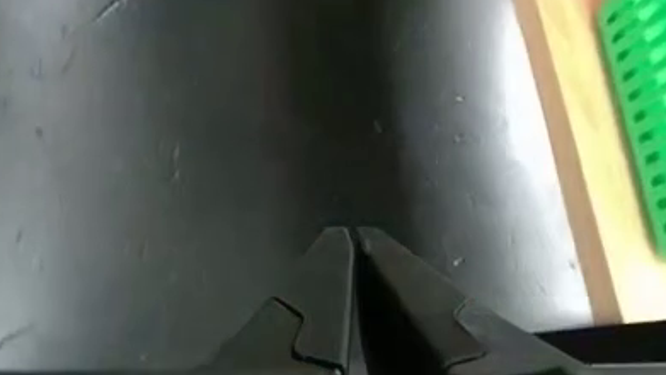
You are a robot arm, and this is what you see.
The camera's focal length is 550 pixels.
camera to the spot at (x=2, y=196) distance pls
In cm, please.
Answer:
roughly 24.4 centimetres
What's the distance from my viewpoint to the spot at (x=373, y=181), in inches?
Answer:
roughly 12.4 inches
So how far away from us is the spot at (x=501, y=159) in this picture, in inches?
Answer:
roughly 13.9 inches
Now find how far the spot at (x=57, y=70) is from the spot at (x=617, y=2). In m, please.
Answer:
roughly 0.246 metres
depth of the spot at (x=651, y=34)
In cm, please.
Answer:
roughly 16.8 centimetres
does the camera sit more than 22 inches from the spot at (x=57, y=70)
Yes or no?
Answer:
no
